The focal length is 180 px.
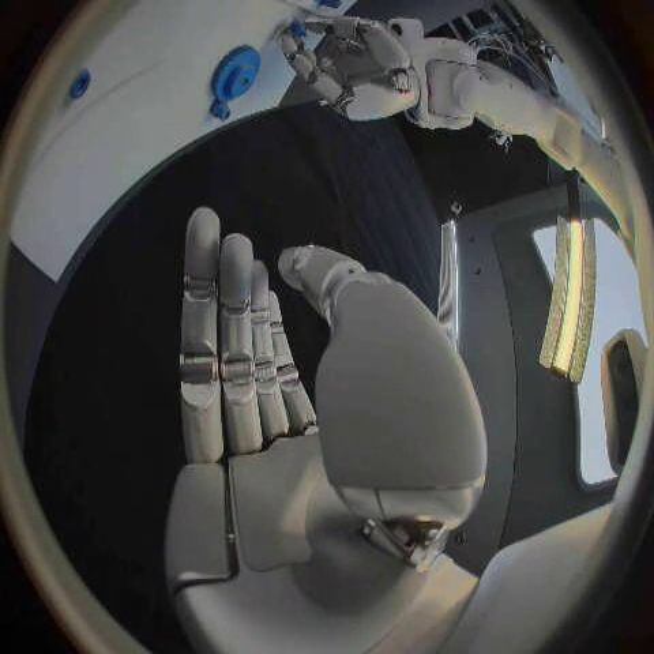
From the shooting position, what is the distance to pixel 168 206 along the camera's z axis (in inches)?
6.57

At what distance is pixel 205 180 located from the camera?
0.197 metres

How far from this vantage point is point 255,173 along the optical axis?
9.86 inches

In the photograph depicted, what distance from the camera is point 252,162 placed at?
0.800 ft

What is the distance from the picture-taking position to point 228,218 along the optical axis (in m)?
0.231

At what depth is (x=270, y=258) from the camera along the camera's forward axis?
28.6cm

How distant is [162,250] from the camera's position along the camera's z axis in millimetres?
170

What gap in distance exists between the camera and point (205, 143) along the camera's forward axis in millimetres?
185

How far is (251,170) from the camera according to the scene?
0.245m
